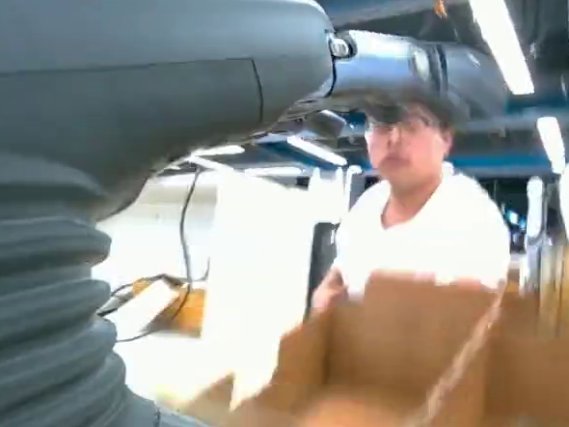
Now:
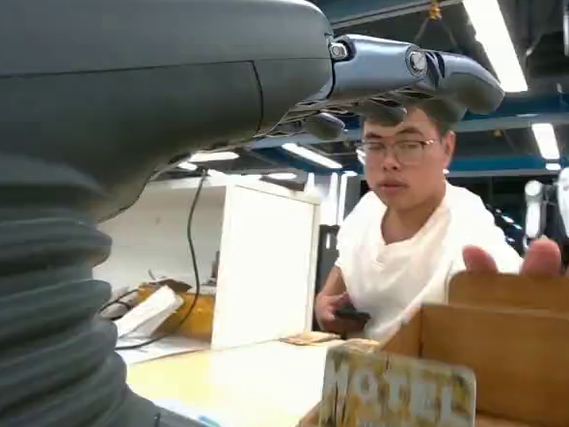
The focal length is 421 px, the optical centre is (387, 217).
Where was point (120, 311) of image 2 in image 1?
[114, 304]
